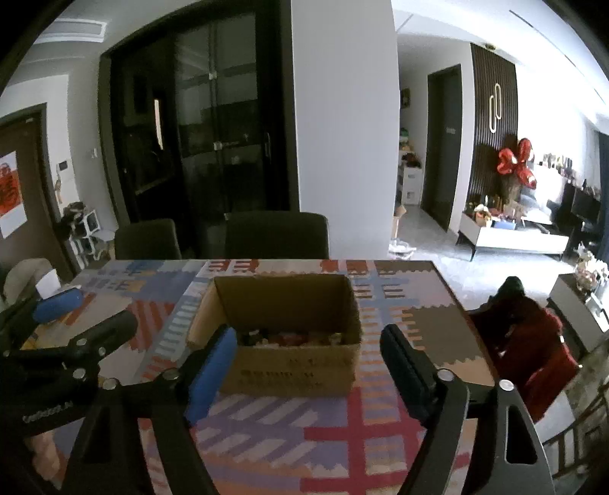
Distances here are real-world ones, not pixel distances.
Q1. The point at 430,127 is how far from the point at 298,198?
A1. about 261.5 centimeters

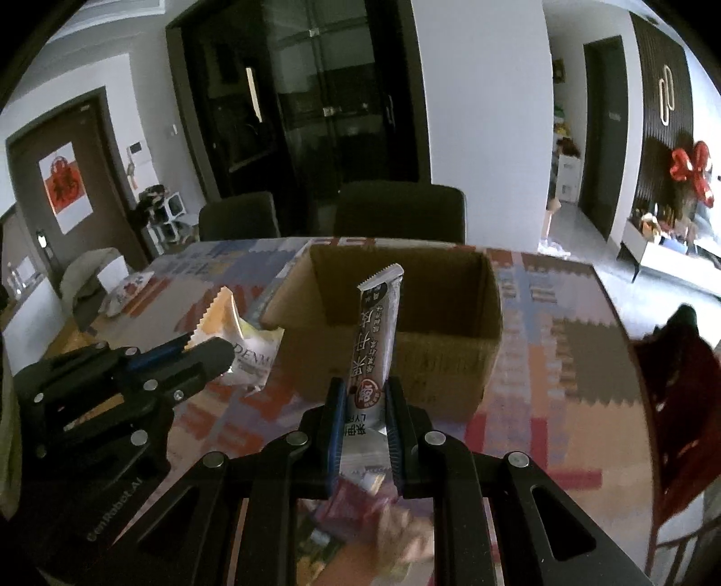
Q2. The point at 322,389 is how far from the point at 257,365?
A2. about 19.3 centimeters

